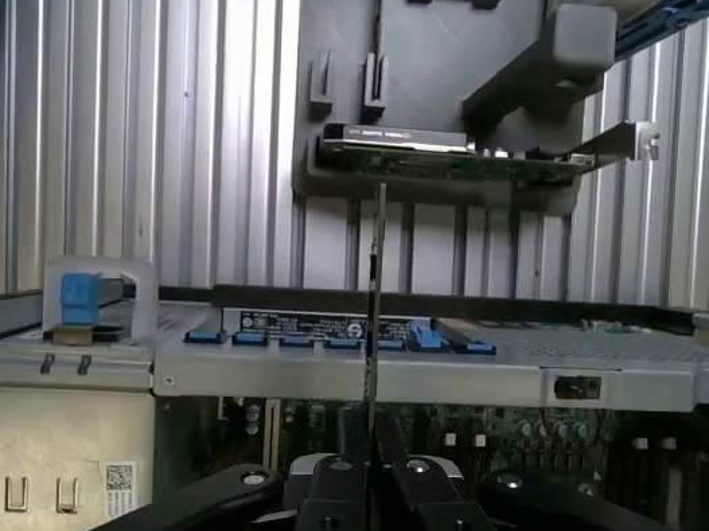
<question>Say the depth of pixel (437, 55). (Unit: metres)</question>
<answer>roughly 0.379 m</answer>
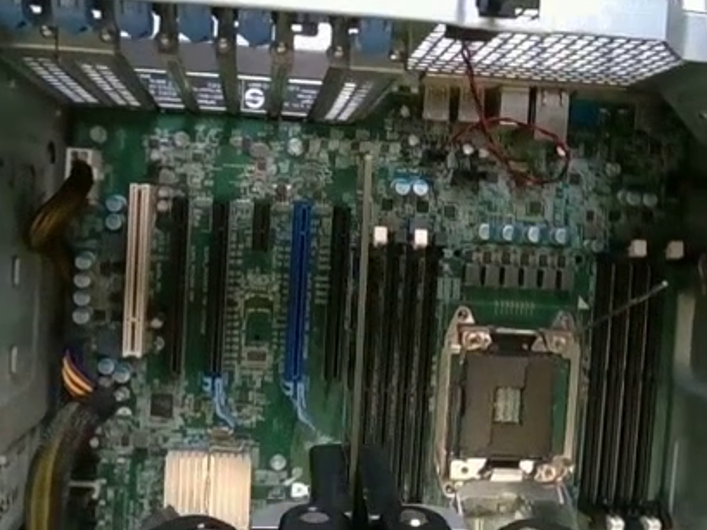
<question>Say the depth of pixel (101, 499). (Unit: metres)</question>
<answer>roughly 0.336 m</answer>
